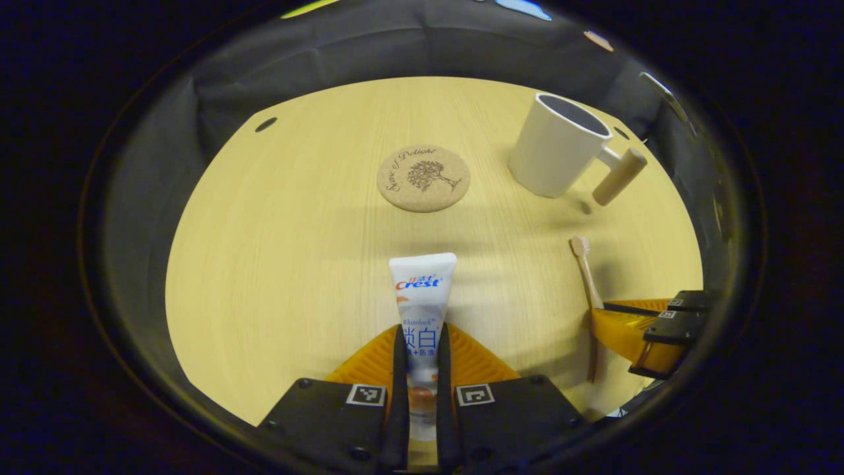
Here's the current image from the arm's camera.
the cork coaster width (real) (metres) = 0.09
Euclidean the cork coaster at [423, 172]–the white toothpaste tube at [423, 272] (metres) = 0.12
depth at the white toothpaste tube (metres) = 0.13
